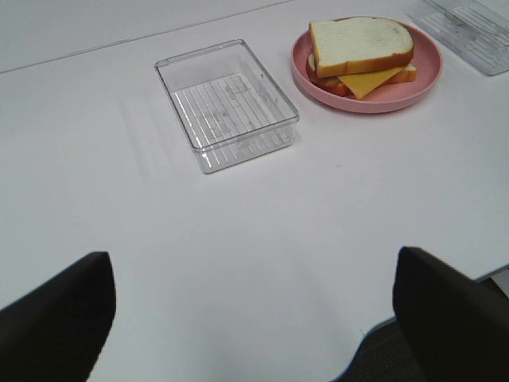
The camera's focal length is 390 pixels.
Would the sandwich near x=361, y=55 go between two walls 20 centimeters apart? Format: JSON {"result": true}
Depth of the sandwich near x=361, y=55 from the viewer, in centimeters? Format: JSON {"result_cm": 52.6}
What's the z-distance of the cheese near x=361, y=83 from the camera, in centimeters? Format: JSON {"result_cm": 53.0}
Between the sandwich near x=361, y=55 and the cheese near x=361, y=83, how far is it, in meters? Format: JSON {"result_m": 0.037}
